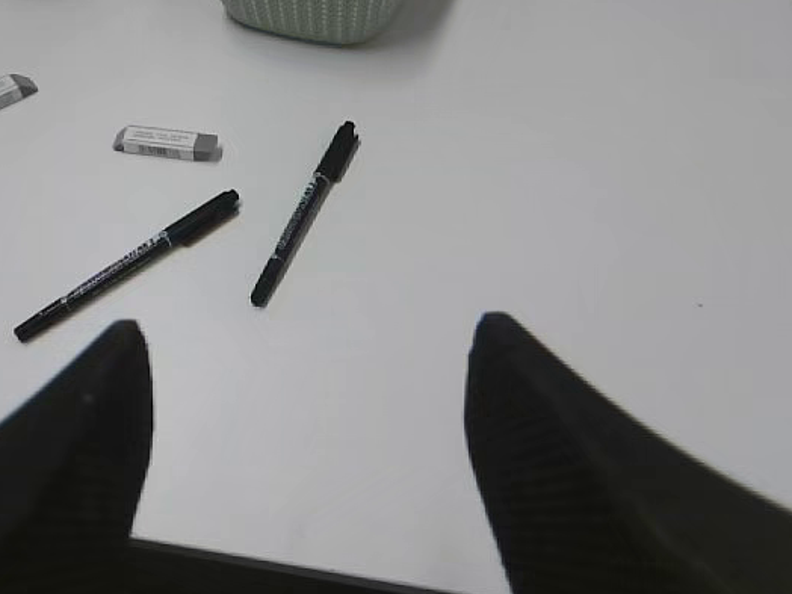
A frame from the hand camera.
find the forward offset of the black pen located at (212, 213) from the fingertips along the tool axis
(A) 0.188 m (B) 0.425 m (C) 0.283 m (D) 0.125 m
C
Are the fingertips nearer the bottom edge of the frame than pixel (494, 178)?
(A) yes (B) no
A
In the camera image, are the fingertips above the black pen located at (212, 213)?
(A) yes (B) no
B
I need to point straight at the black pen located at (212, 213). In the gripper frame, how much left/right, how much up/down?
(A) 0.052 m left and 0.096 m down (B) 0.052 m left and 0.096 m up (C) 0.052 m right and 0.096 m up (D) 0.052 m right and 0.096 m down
A
